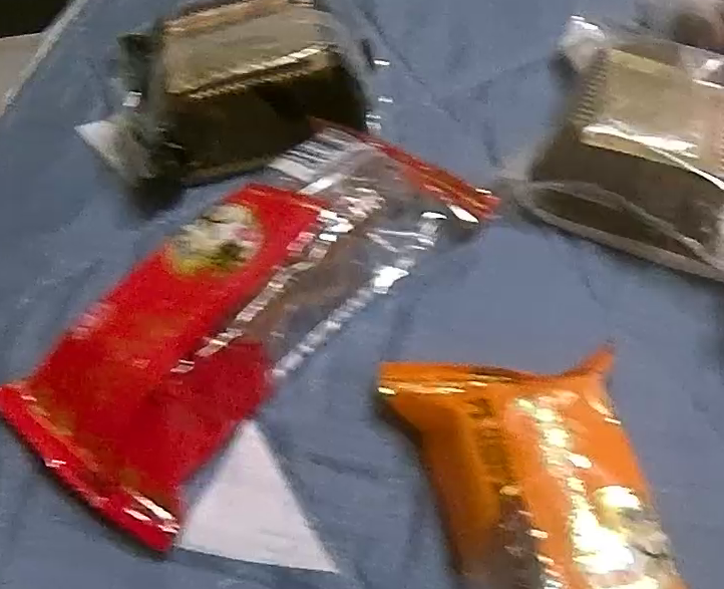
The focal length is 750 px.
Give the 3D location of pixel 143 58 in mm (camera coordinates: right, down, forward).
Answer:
(-75, -81, 239)

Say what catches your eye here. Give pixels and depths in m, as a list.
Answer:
- long orange packet [559, 516]: 0.143 m

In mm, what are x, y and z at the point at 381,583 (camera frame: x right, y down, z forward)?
(3, 65, 162)

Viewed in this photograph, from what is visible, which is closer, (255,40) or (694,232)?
(694,232)

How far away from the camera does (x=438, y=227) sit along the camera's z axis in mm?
215

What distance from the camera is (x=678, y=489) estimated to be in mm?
172

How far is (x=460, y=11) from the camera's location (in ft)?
0.905

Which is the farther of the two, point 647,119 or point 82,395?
point 647,119

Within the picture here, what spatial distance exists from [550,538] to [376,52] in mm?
189

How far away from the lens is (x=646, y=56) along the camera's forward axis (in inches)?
8.64

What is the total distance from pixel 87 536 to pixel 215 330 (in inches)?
2.36

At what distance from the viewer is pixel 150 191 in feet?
0.770

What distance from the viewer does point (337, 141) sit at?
210 mm

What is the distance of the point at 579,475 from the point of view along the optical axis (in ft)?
0.489

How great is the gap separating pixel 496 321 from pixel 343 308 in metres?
0.042

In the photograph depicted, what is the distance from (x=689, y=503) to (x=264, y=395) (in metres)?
0.112

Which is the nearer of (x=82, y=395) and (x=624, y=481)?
(x=624, y=481)

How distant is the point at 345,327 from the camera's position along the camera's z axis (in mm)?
204
